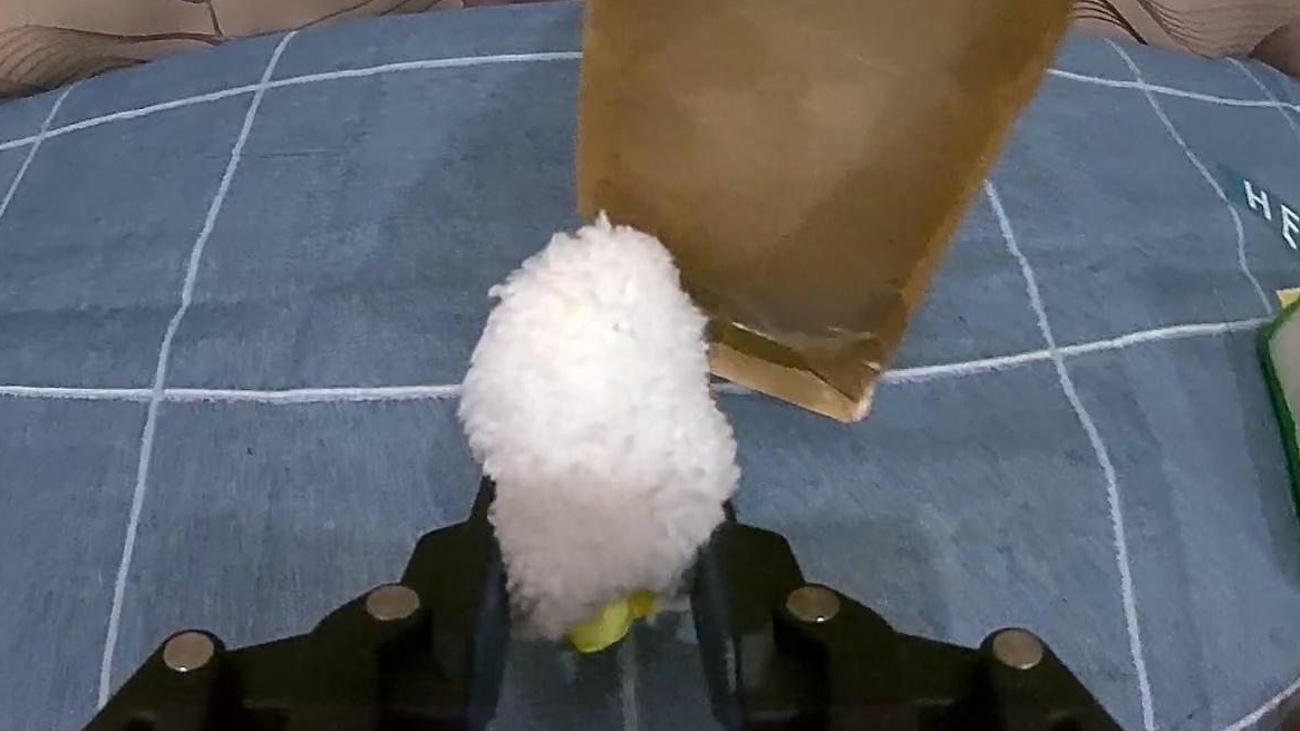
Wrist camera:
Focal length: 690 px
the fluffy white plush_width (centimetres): 3.5
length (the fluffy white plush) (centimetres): 5.2
